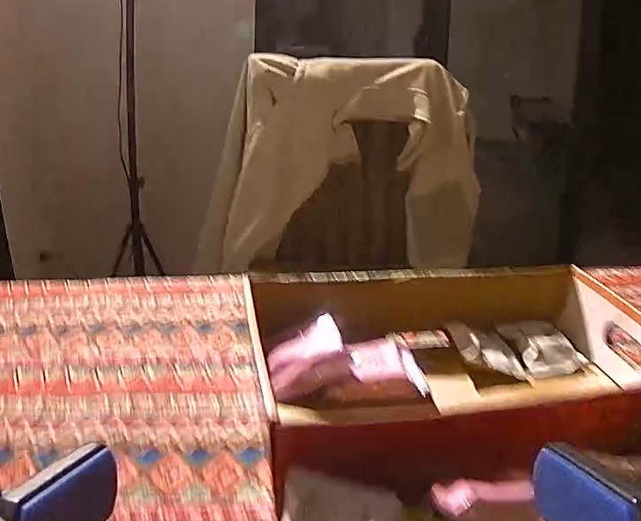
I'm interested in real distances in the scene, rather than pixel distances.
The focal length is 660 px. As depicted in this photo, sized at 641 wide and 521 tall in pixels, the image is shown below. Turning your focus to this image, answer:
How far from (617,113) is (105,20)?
1797mm

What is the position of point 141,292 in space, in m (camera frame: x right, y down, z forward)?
(-0.197, 0.034, 0.705)

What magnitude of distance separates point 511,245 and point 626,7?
1.01 meters

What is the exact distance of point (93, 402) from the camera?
49.4 centimetres

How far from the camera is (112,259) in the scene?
1865 millimetres

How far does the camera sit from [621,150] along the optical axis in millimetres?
2283

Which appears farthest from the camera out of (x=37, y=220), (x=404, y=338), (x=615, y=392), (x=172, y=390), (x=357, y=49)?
(x=357, y=49)

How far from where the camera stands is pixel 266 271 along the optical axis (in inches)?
54.00

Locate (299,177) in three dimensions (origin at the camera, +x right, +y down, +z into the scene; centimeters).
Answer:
(-4.4, -17.3, 135.9)

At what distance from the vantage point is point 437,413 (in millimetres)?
376

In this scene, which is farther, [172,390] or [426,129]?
[426,129]

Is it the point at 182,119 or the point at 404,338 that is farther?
the point at 182,119

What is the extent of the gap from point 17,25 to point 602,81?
193.4cm

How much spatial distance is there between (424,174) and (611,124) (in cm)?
125.7

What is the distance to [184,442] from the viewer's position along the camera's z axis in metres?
0.45

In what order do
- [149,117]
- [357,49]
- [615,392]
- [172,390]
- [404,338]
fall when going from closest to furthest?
[615,392], [172,390], [404,338], [149,117], [357,49]

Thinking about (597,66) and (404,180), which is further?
(597,66)

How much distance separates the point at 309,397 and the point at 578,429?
20.7 centimetres

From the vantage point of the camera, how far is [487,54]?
2117mm

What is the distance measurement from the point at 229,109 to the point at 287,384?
4.936 ft

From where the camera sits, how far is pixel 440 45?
2.08 metres

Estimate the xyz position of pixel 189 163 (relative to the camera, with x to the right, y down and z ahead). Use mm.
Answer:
(-381, -284, 1878)

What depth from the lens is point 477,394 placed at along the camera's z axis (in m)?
0.53
